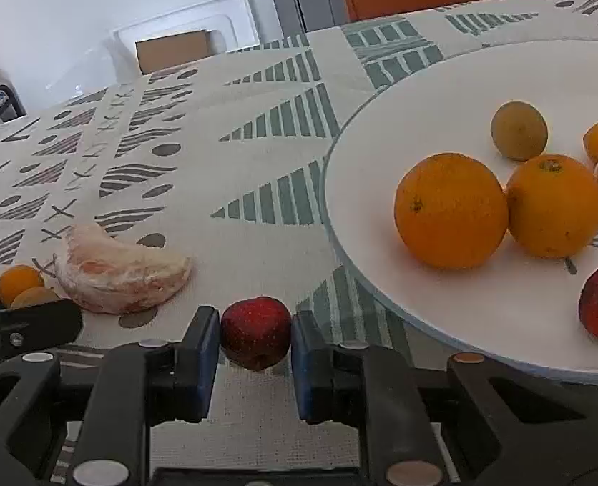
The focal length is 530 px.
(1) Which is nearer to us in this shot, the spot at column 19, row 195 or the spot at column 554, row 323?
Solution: The spot at column 554, row 323.
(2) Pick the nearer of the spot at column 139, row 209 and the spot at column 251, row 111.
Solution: The spot at column 139, row 209.
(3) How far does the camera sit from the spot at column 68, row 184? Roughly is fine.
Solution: About 0.33 m.
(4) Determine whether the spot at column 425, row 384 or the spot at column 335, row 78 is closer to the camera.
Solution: The spot at column 425, row 384.
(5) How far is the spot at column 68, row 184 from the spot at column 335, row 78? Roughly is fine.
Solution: About 0.19 m.
